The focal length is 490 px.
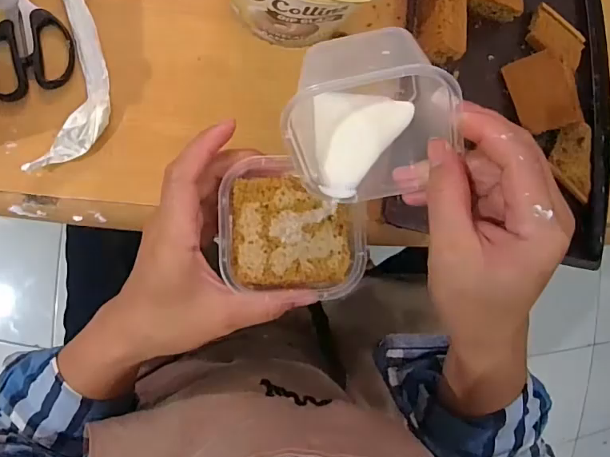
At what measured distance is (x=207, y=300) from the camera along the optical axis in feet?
0.822

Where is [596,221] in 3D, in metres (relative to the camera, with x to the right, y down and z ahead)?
(0.277, 0.005, 0.402)

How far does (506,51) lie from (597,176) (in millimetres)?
147

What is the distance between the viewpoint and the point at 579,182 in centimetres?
40.5

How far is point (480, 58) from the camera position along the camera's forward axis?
411 mm

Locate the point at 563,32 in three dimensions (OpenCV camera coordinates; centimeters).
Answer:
(26.2, -16.9, 40.2)

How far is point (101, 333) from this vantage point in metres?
0.275

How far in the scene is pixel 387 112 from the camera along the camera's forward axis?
0.813 ft

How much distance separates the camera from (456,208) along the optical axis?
0.702 ft

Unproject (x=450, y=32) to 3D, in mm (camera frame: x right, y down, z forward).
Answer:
(122, -146, 356)

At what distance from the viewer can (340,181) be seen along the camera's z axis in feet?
0.802

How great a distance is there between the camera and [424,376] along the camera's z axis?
331 mm

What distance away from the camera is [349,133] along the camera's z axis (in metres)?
0.245

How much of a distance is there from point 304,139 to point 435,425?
21.0 cm
